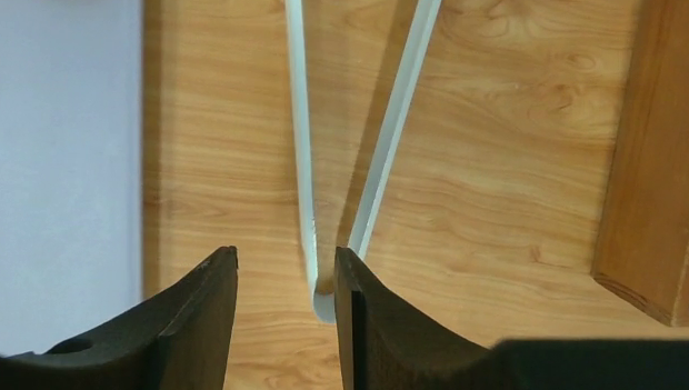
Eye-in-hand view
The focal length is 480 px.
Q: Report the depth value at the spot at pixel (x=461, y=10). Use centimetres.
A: About 20.7 cm.
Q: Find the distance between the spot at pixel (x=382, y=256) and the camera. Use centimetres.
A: Close to 23.0 cm.
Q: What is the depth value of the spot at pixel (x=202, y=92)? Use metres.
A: Its depth is about 0.196 m.
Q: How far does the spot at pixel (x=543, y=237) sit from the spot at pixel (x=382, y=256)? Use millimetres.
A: Roughly 81 mm in a straight line.
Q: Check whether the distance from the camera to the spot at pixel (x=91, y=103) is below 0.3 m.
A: yes
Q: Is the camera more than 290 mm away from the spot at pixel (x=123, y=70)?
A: no
